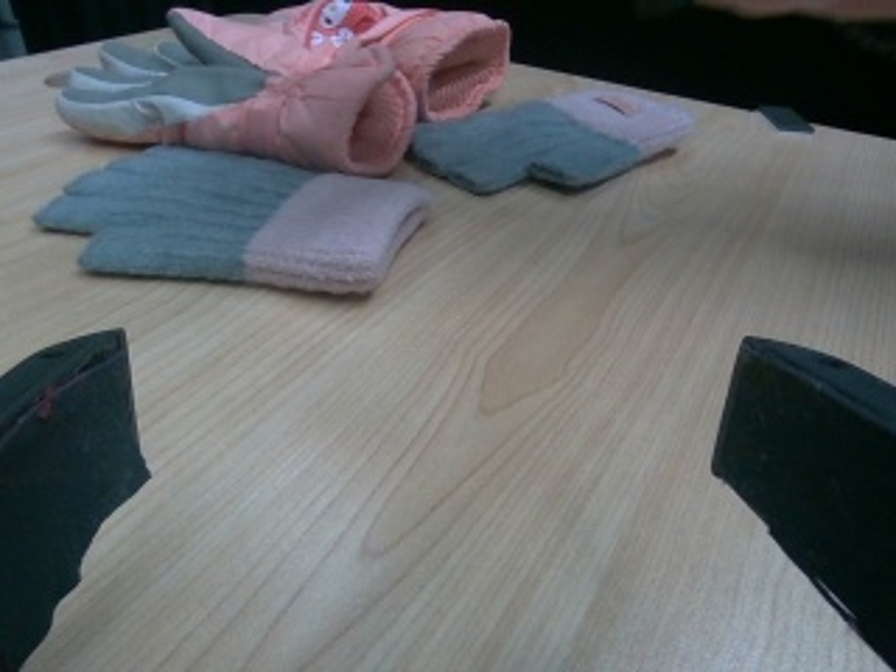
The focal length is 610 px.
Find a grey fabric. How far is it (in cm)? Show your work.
Pixel: (485, 149)
Edges: (413, 156), (611, 139)
Apparent span = √((611 − 413)² + (156 − 139)²) = 199 px
Actual span ≈ 10.8 cm
Distance from the camera = focal length × actual span ÷ apparent span = 610 × 10.8 ÷ 199 = 33.1 cm
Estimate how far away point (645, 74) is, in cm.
47.8
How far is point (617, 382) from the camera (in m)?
0.189
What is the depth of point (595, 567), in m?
0.139
